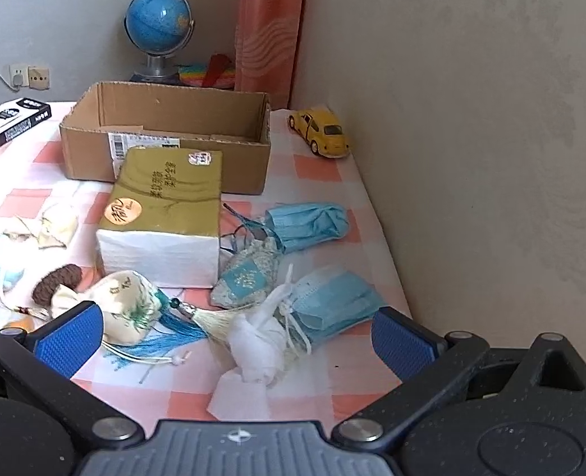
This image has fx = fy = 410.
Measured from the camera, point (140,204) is 31.9 centimeters away.
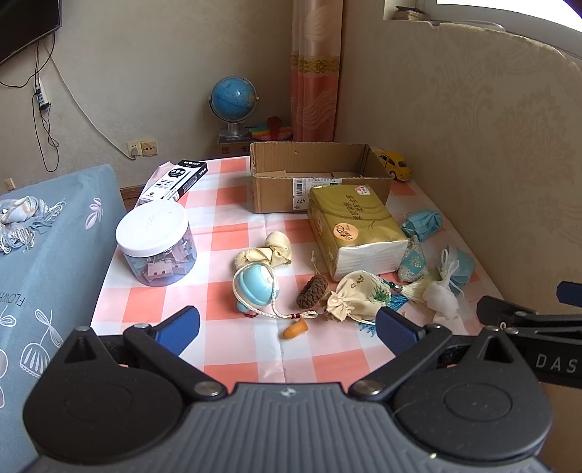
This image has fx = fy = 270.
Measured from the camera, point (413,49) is 43.2 centimeters away.
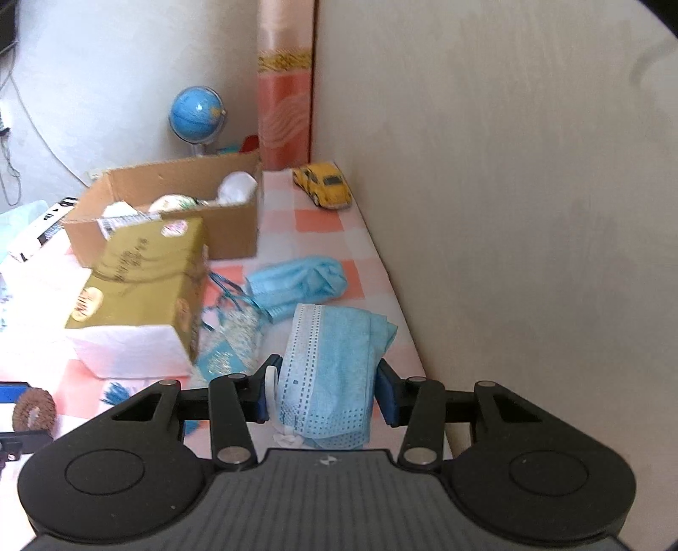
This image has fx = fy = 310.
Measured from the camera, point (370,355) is 12.6 centimeters away.
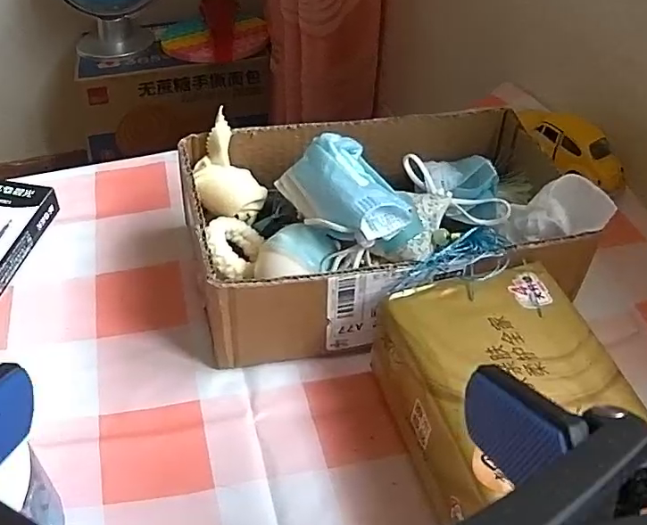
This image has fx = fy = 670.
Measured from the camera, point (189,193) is 36.1 centimeters away.
